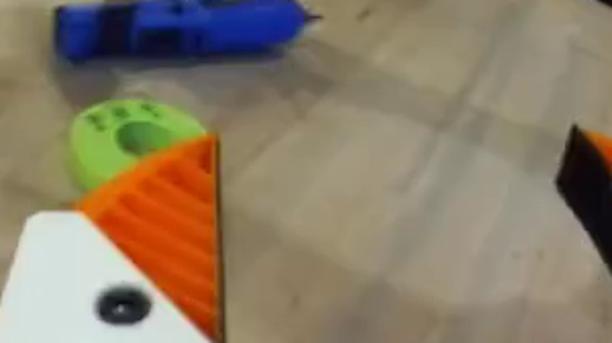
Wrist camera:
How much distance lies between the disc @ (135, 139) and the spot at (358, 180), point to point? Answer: approximately 150 millimetres
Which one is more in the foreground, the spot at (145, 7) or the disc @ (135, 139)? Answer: the disc @ (135, 139)
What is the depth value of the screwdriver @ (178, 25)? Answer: approximately 509 millimetres
